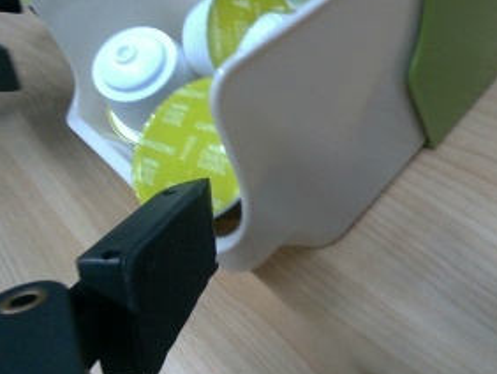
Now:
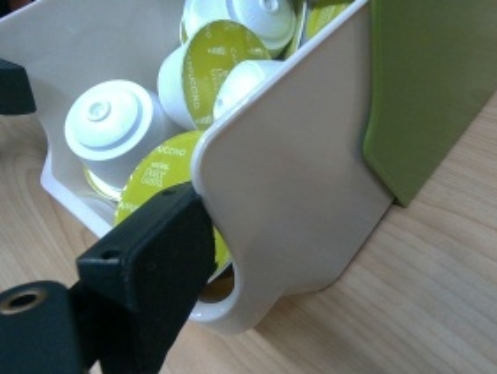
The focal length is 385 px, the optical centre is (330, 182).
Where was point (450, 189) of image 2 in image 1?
[476, 135]
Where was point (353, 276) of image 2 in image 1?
[385, 206]
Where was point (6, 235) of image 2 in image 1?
[54, 167]
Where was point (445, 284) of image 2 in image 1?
[471, 215]
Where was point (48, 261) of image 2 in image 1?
[96, 190]
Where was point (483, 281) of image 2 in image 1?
out of view
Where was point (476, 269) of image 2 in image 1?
out of view
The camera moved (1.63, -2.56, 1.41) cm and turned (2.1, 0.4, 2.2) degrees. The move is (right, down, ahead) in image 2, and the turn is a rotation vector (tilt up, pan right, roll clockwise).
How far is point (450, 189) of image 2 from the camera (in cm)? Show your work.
In image 1: (476, 135)
Lens distortion: small
Without the rotation = (476, 135) rotated by (-2.1, -0.4, -2.2) degrees = (471, 144)
Disparity in y = 144 - 189 = -45 px
Pixels from centre = 144 - 182 = -38 px
Depth = (focal length × move down - pixels from centre × move ahead) / disparity = (385 × (-2.56) - (-38) × 1.41) / (-45) = (-985.6 - (-53.58)) / (-45) = -932.02 / (-45) = 20.7 cm
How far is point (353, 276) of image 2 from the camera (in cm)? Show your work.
In image 1: (385, 206)
Lens distortion: small
Without the rotation = (385, 206) rotated by (-2.1, -0.4, -2.2) degrees = (384, 218)
Disparity in y = 218 - 276 = -58 px
Pixels from centre = 218 - 182 = 36 px
Depth = (focal length × move down - pixels from centre × move ahead) / disparity = (385 × (-2.56) - 36 × 1.41) / (-58) = (-985.6 - 50.76) / (-58) = -1036.36 / (-58) = 17.9 cm
